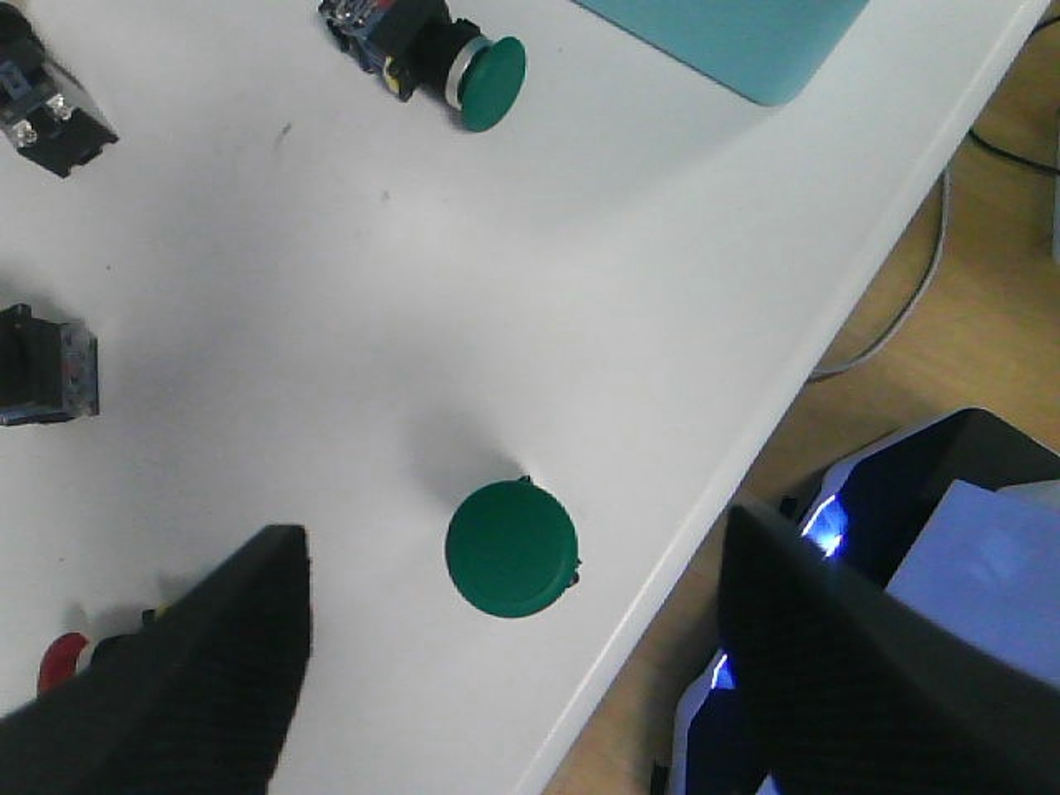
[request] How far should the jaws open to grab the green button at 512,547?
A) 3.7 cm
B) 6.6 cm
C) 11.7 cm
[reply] A)
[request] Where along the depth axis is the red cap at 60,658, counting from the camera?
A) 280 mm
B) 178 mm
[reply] A)
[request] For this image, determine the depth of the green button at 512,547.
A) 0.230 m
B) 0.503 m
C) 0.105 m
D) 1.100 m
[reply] A)
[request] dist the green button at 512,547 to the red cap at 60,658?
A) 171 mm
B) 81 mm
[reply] A)
